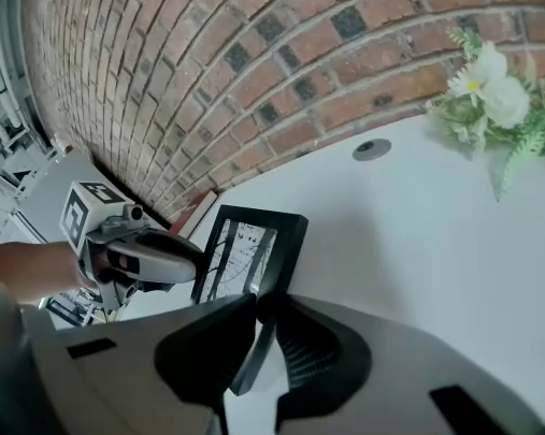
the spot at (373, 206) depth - 15.2 cm
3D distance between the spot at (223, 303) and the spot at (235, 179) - 42.3 cm
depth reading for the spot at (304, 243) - 17.9 cm
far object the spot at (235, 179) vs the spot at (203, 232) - The spot at (235, 179)
